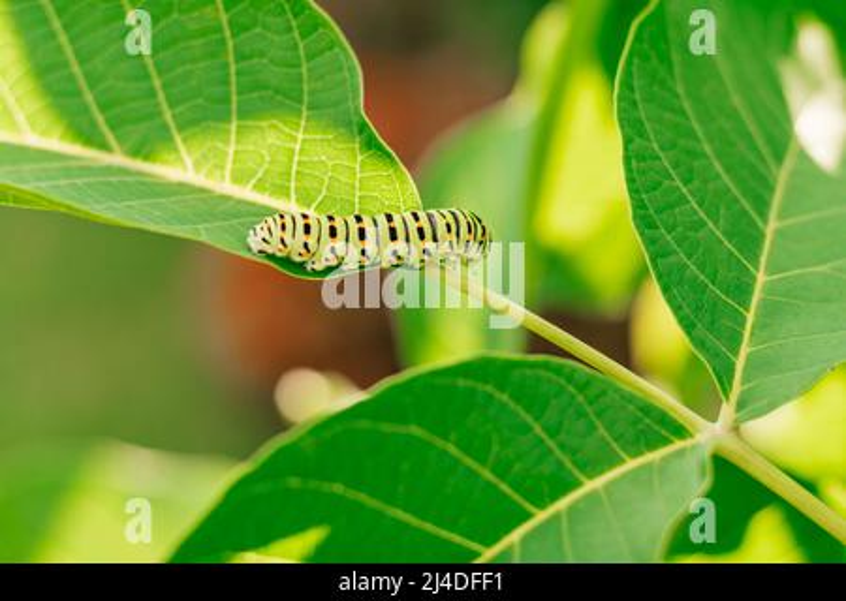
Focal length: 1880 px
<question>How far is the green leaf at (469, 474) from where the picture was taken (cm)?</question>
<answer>29.9 cm</answer>
